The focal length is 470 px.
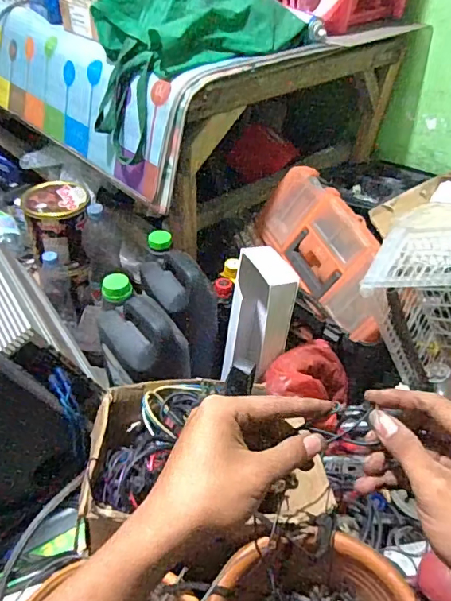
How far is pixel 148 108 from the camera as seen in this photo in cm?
84.3

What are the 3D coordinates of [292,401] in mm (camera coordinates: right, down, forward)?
(50, 75, 355)

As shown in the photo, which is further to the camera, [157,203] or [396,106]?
[396,106]

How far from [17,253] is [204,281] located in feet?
2.353

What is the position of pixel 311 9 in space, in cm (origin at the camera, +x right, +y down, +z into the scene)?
(18.2, -61.8, 99.0)

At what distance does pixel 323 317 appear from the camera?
3.091 ft

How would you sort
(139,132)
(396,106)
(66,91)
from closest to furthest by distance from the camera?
(139,132) → (66,91) → (396,106)

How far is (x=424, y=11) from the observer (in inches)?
43.72

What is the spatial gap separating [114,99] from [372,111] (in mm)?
709

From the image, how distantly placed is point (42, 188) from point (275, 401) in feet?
3.000

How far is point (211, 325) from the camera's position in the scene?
2.990 feet

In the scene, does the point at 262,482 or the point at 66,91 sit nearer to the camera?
the point at 262,482

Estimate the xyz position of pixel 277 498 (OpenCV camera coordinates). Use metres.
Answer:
(0.077, 0.291, 0.705)

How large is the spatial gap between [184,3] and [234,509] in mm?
900

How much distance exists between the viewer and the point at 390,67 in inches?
45.95

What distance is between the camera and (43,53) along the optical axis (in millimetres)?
1054

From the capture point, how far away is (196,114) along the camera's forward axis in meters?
0.825

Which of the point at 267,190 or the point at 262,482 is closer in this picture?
the point at 262,482

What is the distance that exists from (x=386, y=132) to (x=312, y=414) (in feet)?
3.861

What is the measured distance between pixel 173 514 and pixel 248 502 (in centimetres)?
4.9

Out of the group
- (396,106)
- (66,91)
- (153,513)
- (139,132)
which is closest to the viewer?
(153,513)

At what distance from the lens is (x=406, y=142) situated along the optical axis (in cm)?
130.7

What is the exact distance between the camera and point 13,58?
3.793 ft
